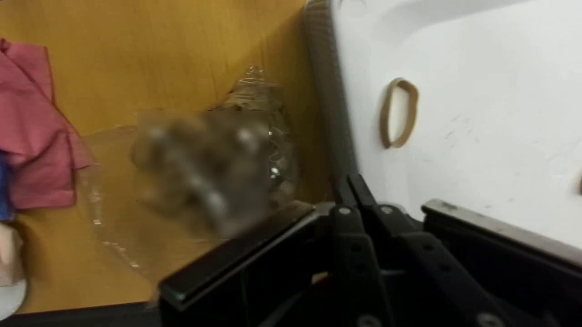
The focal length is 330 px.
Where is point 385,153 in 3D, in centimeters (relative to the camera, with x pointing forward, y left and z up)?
(27.6, -7.8, 0.9)

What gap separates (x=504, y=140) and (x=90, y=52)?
0.450 m

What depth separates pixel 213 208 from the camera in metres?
0.302

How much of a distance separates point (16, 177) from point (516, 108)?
1.804 ft

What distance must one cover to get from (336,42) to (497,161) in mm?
169

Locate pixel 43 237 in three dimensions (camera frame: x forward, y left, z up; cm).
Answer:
(49.8, 36.9, -11.1)

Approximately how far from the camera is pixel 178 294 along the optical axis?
8.1cm

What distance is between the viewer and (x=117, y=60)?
1.330ft

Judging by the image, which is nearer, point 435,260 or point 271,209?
point 435,260

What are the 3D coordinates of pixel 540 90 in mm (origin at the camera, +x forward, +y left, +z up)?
(258, -193, 57)

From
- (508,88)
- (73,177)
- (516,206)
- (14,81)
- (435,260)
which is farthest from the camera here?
(73,177)

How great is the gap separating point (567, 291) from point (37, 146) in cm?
49.4

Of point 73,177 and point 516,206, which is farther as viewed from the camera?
point 73,177

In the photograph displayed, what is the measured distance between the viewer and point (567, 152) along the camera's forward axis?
0.908ft

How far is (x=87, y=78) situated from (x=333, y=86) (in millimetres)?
317

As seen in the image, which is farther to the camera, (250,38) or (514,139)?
(250,38)

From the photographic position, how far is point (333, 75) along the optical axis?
27.1cm

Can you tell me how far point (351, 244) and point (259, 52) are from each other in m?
0.345

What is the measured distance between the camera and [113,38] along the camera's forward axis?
1.301ft

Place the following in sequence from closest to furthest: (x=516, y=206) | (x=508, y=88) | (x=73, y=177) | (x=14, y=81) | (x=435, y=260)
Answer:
(x=435, y=260) < (x=508, y=88) < (x=516, y=206) < (x=14, y=81) < (x=73, y=177)

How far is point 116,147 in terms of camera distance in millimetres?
444

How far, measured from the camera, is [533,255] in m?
0.098

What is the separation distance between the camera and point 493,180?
0.942 feet
